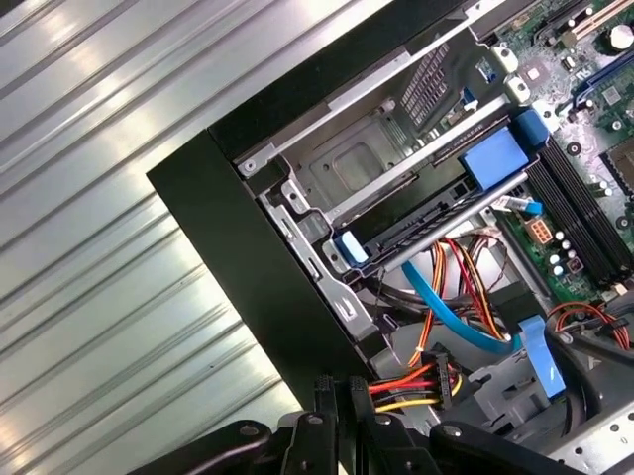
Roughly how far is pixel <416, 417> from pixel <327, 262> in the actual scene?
8.2 centimeters
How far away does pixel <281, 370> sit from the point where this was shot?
17.7 centimeters
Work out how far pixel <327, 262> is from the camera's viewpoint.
19.4 centimeters
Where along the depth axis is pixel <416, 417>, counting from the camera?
17.7 centimeters
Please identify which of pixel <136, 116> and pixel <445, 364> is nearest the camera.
pixel <445, 364>
